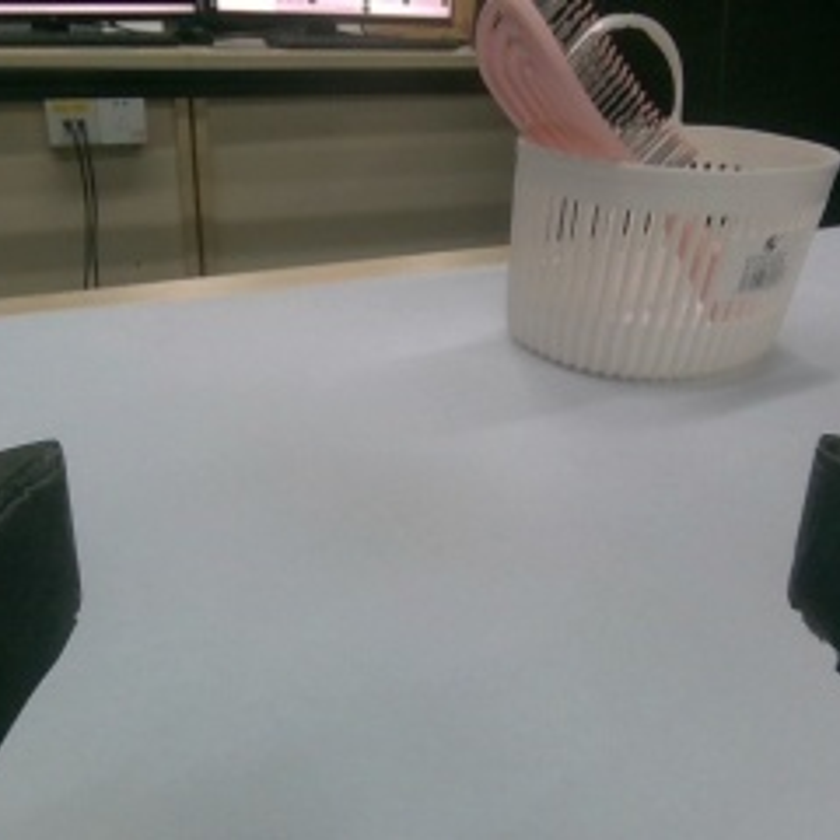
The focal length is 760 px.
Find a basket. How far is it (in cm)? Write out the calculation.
Pixel: (663, 246)
Opposite edges: (512, 252), (803, 252)
Size in pixels = 803 - 512 = 291 px
Physical size ~ 13.2 cm
Distance from the camera = focal length * physical size / size in pixels = 760 * 13.2 / 291 = 34.5 cm
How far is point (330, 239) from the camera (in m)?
1.68
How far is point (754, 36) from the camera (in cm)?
138.1
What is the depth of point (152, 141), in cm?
139.9
